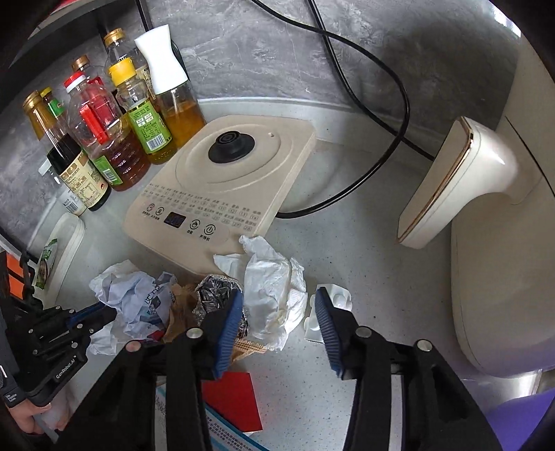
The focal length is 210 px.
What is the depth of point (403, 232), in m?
0.14
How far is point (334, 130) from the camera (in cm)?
24.3
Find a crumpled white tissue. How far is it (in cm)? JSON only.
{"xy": [274, 284], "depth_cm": 13.6}
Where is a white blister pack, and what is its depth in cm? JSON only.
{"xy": [340, 296], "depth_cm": 14.0}
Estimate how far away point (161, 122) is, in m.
0.25
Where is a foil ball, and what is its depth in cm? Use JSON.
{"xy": [215, 298], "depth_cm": 13.3}
